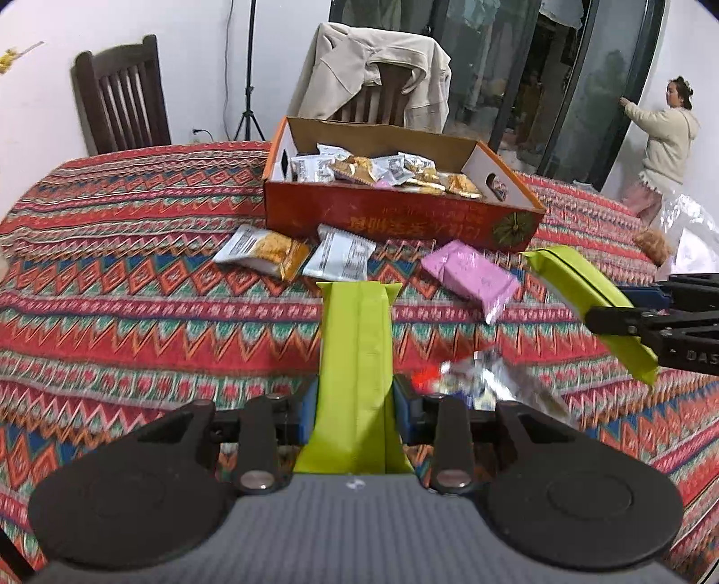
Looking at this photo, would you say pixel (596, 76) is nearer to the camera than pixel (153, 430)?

No

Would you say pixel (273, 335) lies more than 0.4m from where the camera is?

No

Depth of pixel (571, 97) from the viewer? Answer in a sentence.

I'd say 1.64m.

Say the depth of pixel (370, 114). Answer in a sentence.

It's about 1.12m away.

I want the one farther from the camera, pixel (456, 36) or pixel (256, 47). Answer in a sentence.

It's pixel (456, 36).

